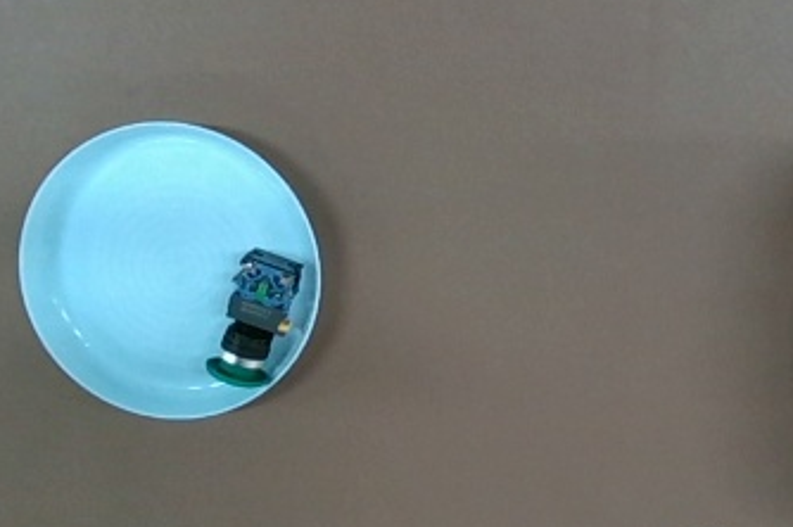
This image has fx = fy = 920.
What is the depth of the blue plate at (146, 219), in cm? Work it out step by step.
True size ≈ 18.3 cm
Edges: (20, 270), (319, 270)
Apparent size = 319 − 20 = 299 px
Distance from the camera = focal length × true size / apparent size = 920 × 18.3 / 299 = 56.3 cm
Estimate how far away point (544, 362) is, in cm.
57.5
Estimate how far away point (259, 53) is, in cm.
55.1
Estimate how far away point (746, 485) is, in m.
0.585
